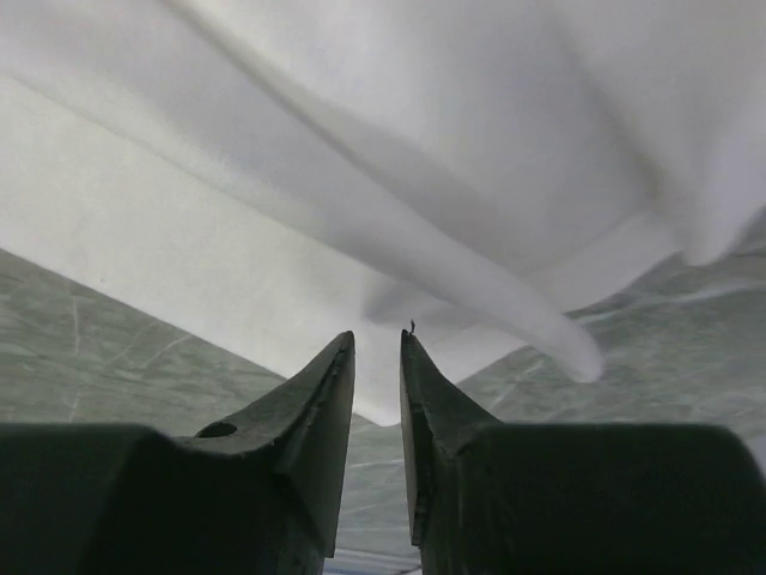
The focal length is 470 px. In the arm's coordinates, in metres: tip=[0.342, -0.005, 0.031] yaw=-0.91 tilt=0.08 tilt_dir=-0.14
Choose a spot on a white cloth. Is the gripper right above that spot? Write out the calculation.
White cloth: pixel (278, 176)
Spot straight below the gripper: (374, 303)
Offset right in the image ≈ -0.022 m
Offset up in the image ≈ 0.055 m
Image right, in the arm's axes = (cos(yaw), sin(yaw)) = (cos(-0.91), sin(-0.91)) = (0.614, -0.790)
Image up, in the arm's axes = (-sin(yaw), cos(yaw)) = (0.790, 0.614)
Move = offset right * image right + offset up * image up = -0.022 * (0.614, -0.790) + 0.055 * (0.790, 0.614) = (0.030, 0.051) m
New position = tip + move = (0.342, -0.005) + (0.030, 0.051) = (0.372, 0.046) m
Length of the move = sqrt(0.030^2 + 0.051^2) = 0.059 m
Lined up (within 0.02 m)? 0.059 >= 0.02, so no
